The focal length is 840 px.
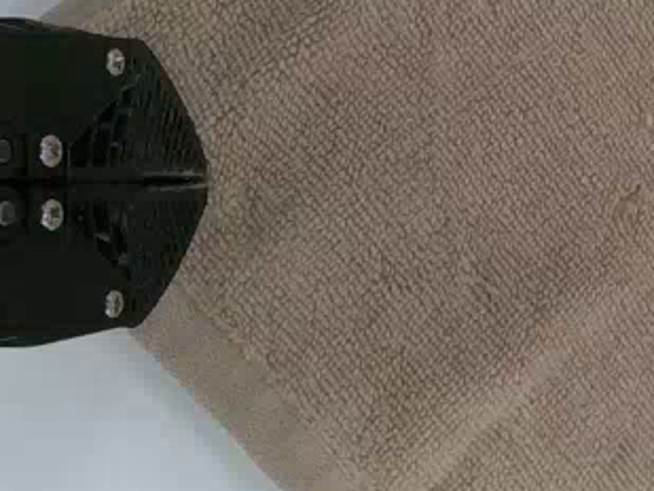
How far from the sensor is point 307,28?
20.5cm

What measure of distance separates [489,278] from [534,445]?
0.046 meters

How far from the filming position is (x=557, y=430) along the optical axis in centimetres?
21.8

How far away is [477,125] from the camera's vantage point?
0.689 ft

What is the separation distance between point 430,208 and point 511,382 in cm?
5.0

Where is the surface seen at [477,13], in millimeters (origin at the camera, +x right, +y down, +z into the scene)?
(38, -60, 208)

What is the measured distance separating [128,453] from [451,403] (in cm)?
7.8

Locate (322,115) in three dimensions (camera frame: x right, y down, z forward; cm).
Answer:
(-0.1, -3.2, 20.7)

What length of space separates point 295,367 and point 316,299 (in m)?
0.017

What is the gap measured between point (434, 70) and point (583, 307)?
7.4 cm

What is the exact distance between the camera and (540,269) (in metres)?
0.214

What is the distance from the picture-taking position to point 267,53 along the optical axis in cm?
20.5

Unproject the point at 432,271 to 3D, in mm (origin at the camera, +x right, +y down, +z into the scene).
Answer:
(27, 7, 212)

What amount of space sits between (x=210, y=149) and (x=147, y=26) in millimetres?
32

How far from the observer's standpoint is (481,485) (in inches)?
8.55

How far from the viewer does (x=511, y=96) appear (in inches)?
8.28

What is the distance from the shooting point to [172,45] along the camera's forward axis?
7.98 inches

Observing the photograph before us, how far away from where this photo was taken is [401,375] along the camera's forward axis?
0.699ft
